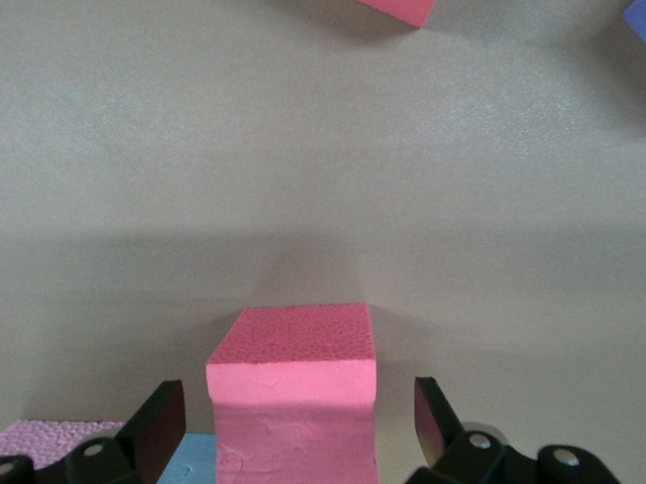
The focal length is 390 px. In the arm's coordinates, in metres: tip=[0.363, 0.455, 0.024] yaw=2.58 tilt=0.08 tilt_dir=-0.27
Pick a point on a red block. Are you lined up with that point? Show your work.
Red block: at (296, 389)
Spot straight below the gripper: (299, 385)
Offset right in the image ≈ 0.004 m
Offset up in the image ≈ 0.017 m
Image right, in the arm's axes = (cos(yaw), sin(yaw)) = (cos(2.58), sin(2.58)) = (-0.846, 0.533)
Image up, in the arm's axes = (-sin(yaw), cos(yaw)) = (-0.533, -0.846)
Move = offset right · image right + offset up · image up = 0.004 · (-0.846, 0.533) + 0.017 · (-0.533, -0.846) = (-0.012, -0.012) m
New position = tip + move = (0.363, 0.455) + (-0.012, -0.012) = (0.351, 0.443) m
Length of the move = √((-0.012)² + (-0.012)²) = 0.017 m
Lined up (within 0.02 m)? 0.017 < 0.02, so yes
